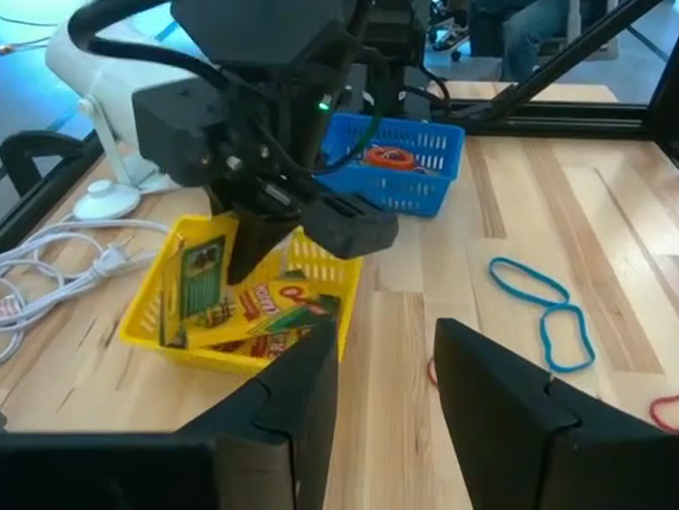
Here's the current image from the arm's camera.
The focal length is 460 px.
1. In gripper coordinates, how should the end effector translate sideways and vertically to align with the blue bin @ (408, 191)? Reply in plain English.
It's 0.048 meters to the right and 0.039 meters down in the gripper's frame.
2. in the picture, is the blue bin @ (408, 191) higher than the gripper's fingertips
Yes.
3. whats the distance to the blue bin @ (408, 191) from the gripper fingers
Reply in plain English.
0.368 meters away.
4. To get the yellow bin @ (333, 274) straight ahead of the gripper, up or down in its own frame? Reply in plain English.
Shift down.
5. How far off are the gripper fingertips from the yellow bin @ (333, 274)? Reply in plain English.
Something like 0.269 meters.
